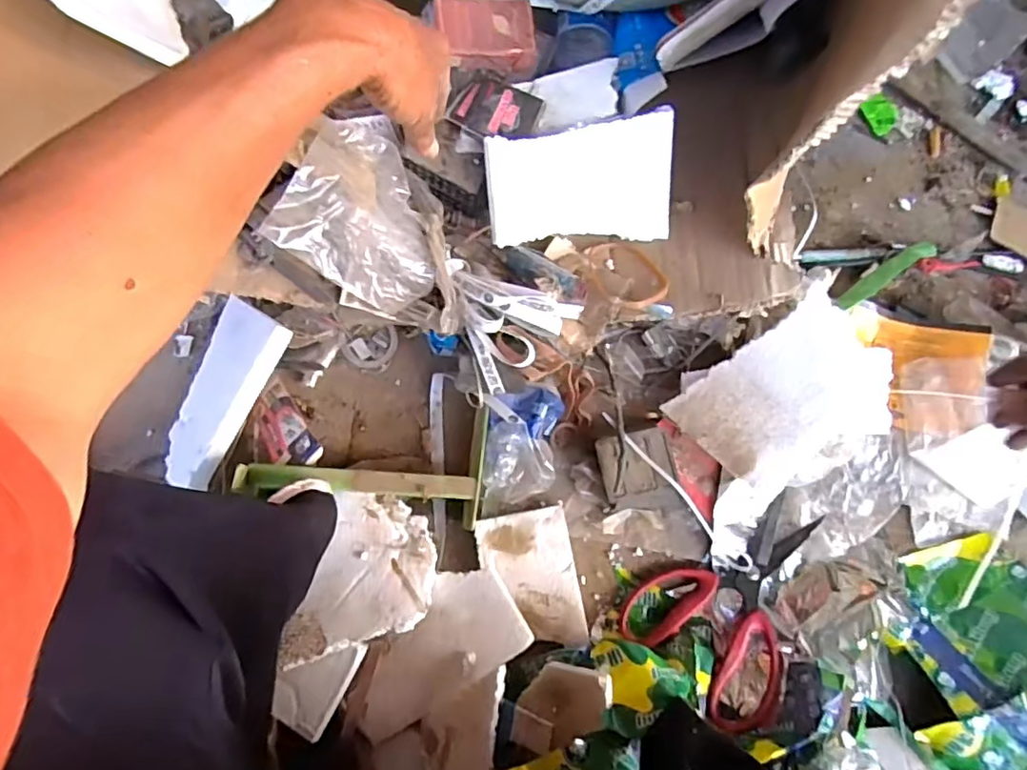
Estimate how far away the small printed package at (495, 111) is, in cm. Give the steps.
Edge pixels: (454, 99), (533, 130)
Real span: about 7.6 cm
Span in the image = sqrt((533 - 454)^2 + (130 - 99)^2) = 85 px
Focal length: about 590 px
Distance = focal length * real span / span in the image = 590 * 7.6 / 85 = 52.8 cm
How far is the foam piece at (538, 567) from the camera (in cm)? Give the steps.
Edge pixels: (540, 508), (568, 646)
Real span: about 13.0 cm
Span in the image = sqrt((568 - 540)^2 + (646 - 508)^2) = 141 px
Distance = focal length * real span / span in the image = 590 * 13.0 / 141 = 54.4 cm
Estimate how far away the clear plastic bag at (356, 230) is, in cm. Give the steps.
Edge pixels: (288, 182), (434, 285)
Real span: about 15.2 cm
Span in the image = sqrt((434 - 288)^2 + (285 - 182)^2) = 179 px
Distance = focal length * real span / span in the image = 590 * 15.2 / 179 = 50.1 cm
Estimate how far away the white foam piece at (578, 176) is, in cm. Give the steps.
Edge pixels: (485, 174), (671, 174)
Real span: about 17.0 cm
Span in the image = 671 - 485 = 186 px
Distance = focal length * real span / span in the image = 590 * 17.0 / 186 = 53.9 cm
